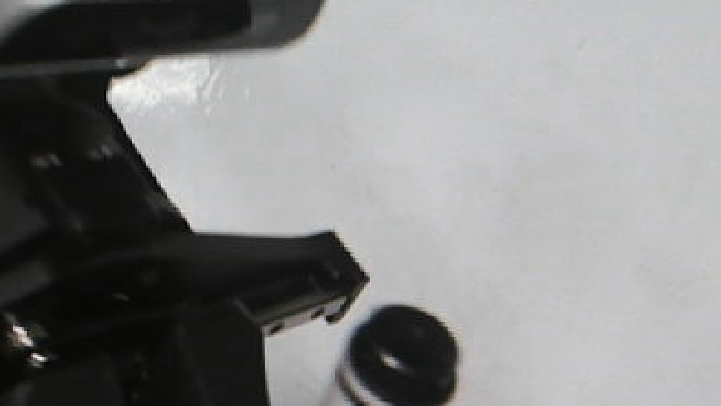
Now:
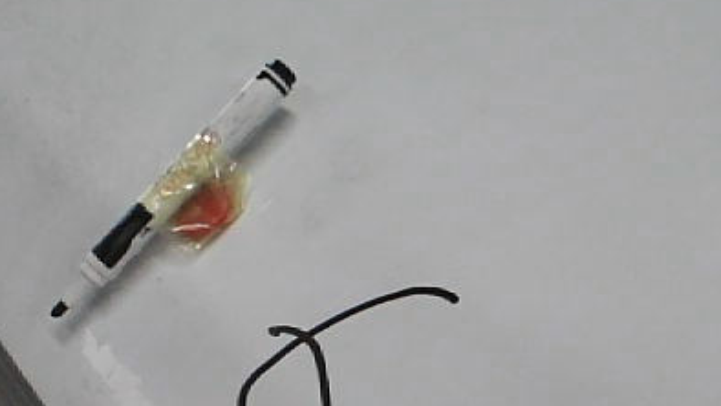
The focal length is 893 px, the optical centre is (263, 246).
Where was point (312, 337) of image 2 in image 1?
out of view
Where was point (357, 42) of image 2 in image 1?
out of view
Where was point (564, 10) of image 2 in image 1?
out of view
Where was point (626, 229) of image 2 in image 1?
out of view
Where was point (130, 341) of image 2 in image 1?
out of view
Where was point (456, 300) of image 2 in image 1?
out of view
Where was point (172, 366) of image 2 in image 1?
out of view
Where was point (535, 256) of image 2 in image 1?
out of view
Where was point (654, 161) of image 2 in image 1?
out of view
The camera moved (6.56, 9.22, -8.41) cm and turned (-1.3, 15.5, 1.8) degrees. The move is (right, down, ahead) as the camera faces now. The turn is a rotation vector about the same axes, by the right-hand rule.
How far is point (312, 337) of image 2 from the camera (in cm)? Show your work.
In image 1: out of view, so can't triangulate
Depth by eye ≈ 33.6 cm
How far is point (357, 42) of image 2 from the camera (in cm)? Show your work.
In image 1: out of view, so can't triangulate
Depth by eye ≈ 38.7 cm
